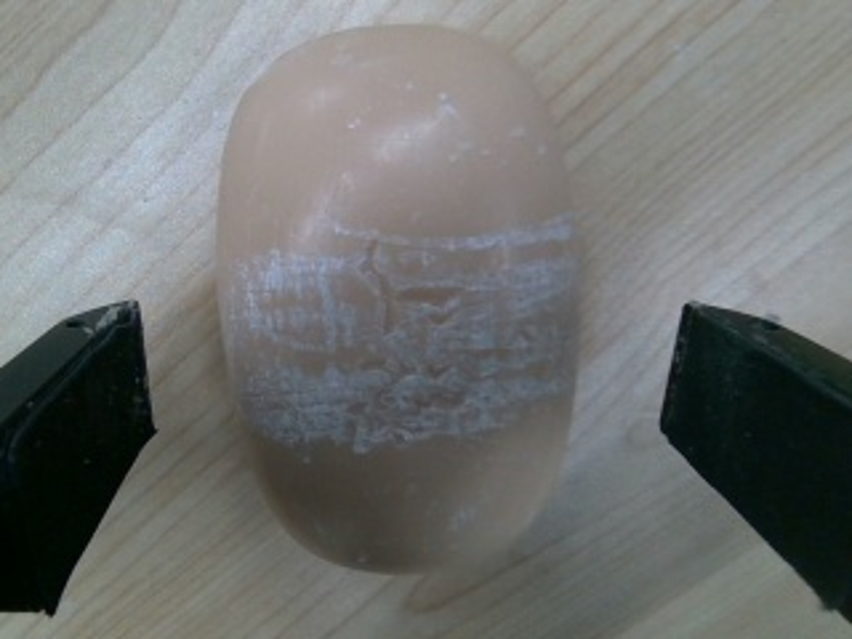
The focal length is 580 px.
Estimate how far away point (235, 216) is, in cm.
7.6
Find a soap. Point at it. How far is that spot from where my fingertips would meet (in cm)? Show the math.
Where the fingertips would meet: pixel (397, 330), depth ≈ 11.2 cm
Soap: pixel (398, 240), depth ≈ 7.1 cm
Forward = object depth - fingertip depth = 7.1 - 11.2 = -4.1 cm
Right of the fingertips ≈ -0.4 cm
Down from the fingertips ≈ -1.2 cm
Distance = sqrt(forward^2 + right^2 + down^2) = sqrt((-4.1)^2 + (-0.4)^2 + (-1.2)^2) = 4.3 cm
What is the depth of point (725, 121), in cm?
10.3
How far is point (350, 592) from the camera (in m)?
0.126
